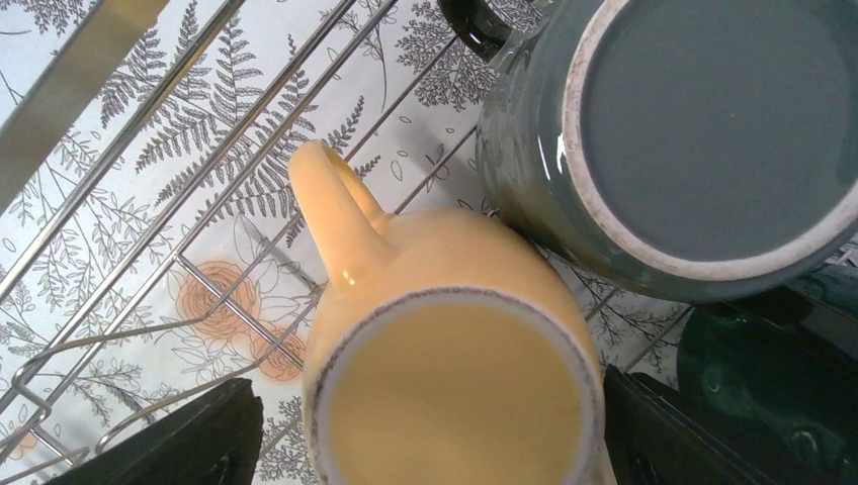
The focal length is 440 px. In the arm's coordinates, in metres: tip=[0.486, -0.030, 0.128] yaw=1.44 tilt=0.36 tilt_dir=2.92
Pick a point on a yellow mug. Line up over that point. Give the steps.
Yellow mug: pixel (454, 398)
Spot straight below the gripper: (439, 400)
Offset right in the image ≈ 0.003 m
Offset up in the image ≈ 0.006 m
Image right, in the arm's axes = (cos(yaw), sin(yaw)) = (cos(1.44), sin(1.44)) = (0.130, 0.991)
Image up, in the arm's axes = (-sin(yaw), cos(yaw)) = (-0.991, 0.130)
Move = offset right × image right + offset up × image up = 0.003 × (0.130, 0.991) + 0.006 × (-0.991, 0.130) = (-0.006, 0.004) m
Target = tip + move = (0.486, -0.030) + (-0.006, 0.004) = (0.480, -0.026) m
Length of the move = √((-0.006)² + 0.004²) = 0.007 m
Lined up already (within 0.02 m)? 0.007 < 0.02, so yes
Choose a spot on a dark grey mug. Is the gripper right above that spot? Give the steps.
Dark grey mug: pixel (669, 126)
Spot straight below the gripper: (439, 400)
Offset right in the image ≈ 0.049 m
Offset up in the image ≈ 0.059 m
Image right, in the arm's axes = (cos(yaw), sin(yaw)) = (cos(1.44), sin(1.44)) = (0.130, 0.991)
Image up, in the arm's axes = (-sin(yaw), cos(yaw)) = (-0.991, 0.130)
Move = offset right × image right + offset up × image up = 0.049 × (0.130, 0.991) + 0.059 × (-0.991, 0.130) = (-0.052, 0.056) m
Target = tip + move = (0.486, -0.030) + (-0.052, 0.056) = (0.434, 0.026) m
Length of the move = √((-0.052)² + 0.056²) = 0.076 m
Lined up (within 0.02 m)? 0.076 ≥ 0.02, so no
